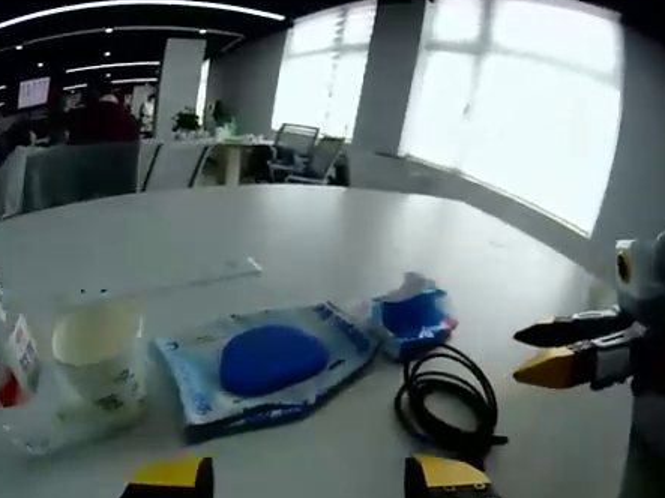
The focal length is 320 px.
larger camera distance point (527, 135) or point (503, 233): point (527, 135)
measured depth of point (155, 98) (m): 4.5
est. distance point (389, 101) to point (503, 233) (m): 2.2
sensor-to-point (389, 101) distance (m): 2.9
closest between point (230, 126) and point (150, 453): point (150, 453)
